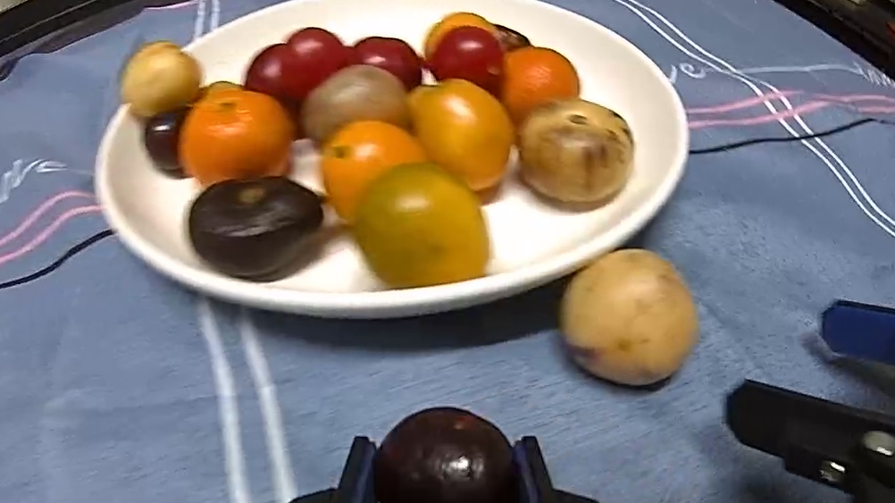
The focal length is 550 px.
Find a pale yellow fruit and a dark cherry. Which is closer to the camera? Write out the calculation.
Pale yellow fruit: at (628, 311), depth: about 14.3 cm
Dark cherry: at (162, 129), depth: about 20.3 cm
Comparison: 14.3 < 20.3
Closer to the camera: pale yellow fruit
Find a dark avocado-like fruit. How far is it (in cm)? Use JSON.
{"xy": [251, 230], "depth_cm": 16.5}
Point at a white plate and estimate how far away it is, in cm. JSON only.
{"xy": [539, 242], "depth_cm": 19.5}
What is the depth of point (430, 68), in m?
0.20
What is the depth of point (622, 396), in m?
0.16
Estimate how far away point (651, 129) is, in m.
0.21
